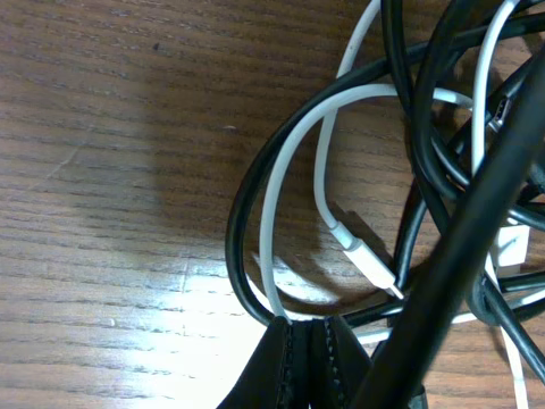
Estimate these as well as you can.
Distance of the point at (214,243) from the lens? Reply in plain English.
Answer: Looking through the camera, the point at (214,243) is about 0.110 m away.
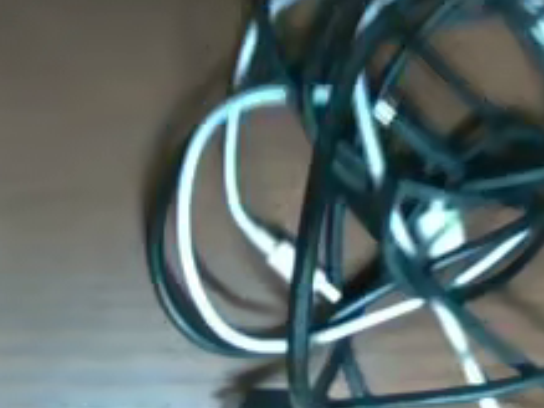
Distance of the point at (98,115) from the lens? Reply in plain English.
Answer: Looking through the camera, the point at (98,115) is about 0.232 m away.
